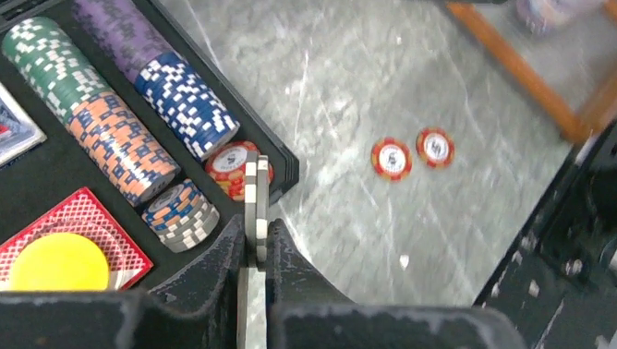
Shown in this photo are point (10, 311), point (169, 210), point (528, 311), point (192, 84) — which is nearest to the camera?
point (10, 311)

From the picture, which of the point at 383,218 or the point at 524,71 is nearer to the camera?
the point at 383,218

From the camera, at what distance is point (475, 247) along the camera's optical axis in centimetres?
37.6

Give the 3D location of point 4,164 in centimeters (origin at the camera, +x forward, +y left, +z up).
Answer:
(22.7, 18.5, 0.6)

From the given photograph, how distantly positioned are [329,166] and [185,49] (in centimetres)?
15.2

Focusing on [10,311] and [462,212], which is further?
[462,212]

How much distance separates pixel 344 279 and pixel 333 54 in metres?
0.205

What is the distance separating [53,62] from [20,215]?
9.6 cm

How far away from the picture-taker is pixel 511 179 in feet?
1.334

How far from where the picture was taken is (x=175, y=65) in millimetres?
260

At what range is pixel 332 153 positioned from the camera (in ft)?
1.167

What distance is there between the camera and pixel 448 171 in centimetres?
38.7

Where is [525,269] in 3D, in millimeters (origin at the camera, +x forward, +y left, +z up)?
(386, -202, -89)

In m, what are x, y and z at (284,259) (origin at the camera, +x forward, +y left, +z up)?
(0.099, 0.006, -0.021)

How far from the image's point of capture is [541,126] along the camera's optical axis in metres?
0.435

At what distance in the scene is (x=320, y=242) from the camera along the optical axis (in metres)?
0.333

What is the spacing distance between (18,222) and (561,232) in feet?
1.479

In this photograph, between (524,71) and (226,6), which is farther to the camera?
(524,71)

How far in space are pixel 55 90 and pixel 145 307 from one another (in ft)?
0.833

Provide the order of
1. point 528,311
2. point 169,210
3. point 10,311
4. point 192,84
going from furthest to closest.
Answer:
point 528,311 → point 192,84 → point 169,210 → point 10,311

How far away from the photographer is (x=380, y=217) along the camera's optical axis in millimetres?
355

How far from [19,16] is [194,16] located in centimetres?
13.7

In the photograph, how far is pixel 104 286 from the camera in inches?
8.29
